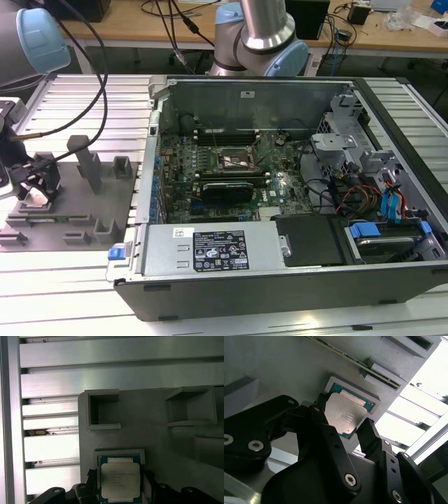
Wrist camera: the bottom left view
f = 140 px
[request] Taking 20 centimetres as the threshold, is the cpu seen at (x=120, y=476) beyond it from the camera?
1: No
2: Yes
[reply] 1
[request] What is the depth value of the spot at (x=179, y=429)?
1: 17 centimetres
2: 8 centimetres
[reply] 1
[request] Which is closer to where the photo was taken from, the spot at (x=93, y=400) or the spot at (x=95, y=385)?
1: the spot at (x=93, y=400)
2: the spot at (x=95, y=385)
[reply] 1
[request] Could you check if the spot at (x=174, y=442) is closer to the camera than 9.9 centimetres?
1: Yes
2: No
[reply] 2
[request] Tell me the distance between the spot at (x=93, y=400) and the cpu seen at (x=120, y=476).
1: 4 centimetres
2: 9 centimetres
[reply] 2
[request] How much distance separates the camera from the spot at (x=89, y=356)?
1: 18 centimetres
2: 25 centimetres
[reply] 1
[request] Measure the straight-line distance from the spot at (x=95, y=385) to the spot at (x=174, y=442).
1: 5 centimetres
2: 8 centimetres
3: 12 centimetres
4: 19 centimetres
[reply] 3
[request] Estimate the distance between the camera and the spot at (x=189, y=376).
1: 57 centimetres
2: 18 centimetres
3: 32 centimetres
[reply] 2
